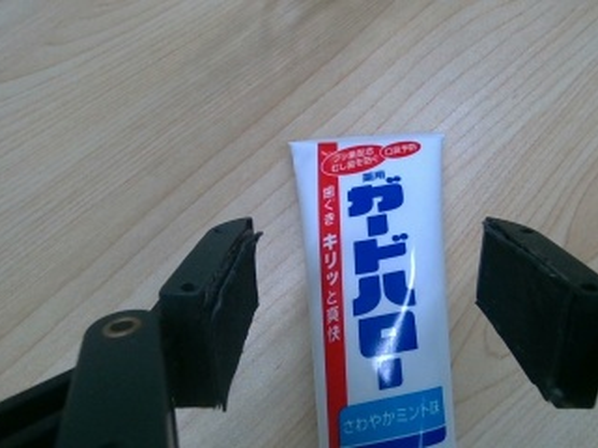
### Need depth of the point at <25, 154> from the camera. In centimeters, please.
18.6 centimeters from the camera.

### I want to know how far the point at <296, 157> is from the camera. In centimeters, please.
15.9 centimeters.

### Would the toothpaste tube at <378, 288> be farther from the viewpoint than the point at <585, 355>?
Yes.

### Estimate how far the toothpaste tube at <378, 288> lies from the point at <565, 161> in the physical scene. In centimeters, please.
Somewhere around 10.3 centimeters.

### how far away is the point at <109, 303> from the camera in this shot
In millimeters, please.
Looks like 165 millimeters.

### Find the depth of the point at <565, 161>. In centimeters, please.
The depth is 16.1 centimeters.

